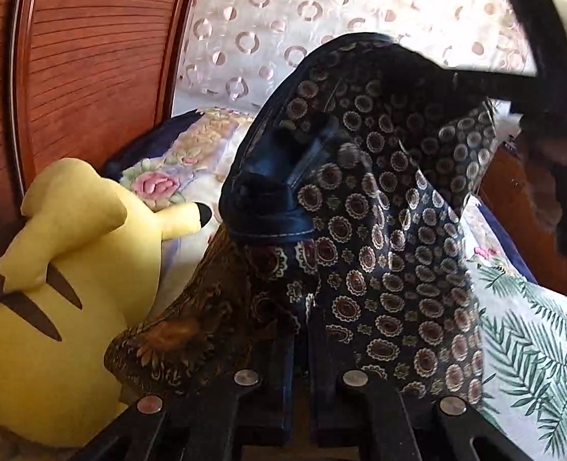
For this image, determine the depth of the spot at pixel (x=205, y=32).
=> The spot at pixel (x=205, y=32) sits about 62.9 inches away.
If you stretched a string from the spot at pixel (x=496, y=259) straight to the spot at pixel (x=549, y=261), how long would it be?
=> Best guess: 27.9 inches.
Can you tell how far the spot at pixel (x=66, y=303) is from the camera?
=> Maybe 10.2 inches.
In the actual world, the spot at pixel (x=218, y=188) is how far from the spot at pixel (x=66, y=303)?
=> Somewhere around 19.8 inches.
